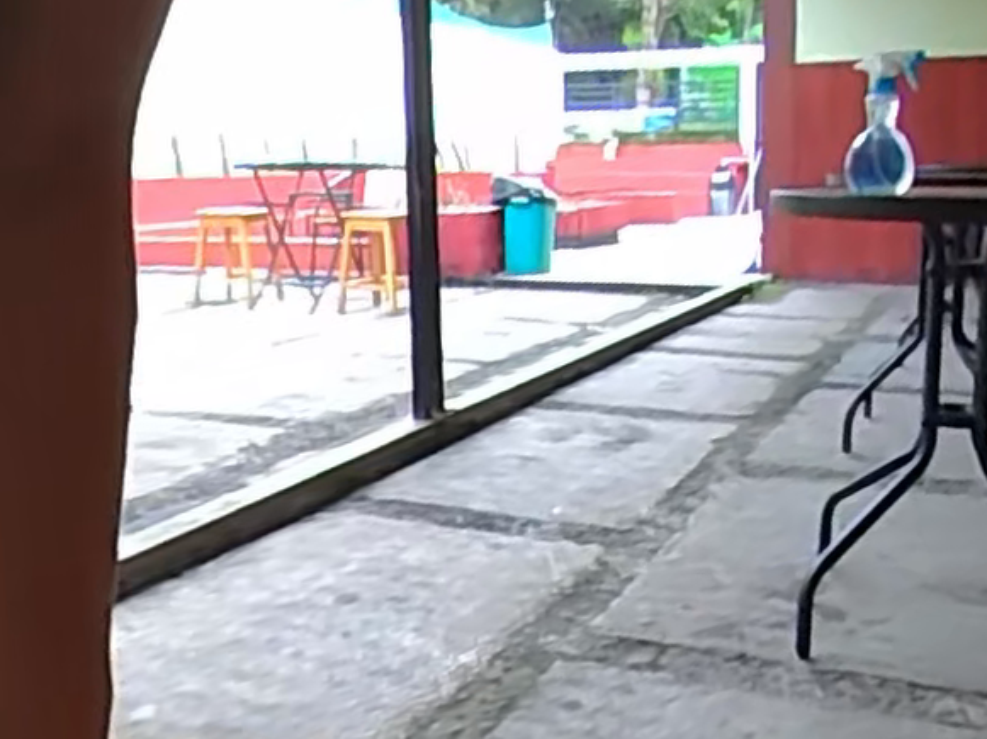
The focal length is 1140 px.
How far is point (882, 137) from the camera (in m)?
1.588
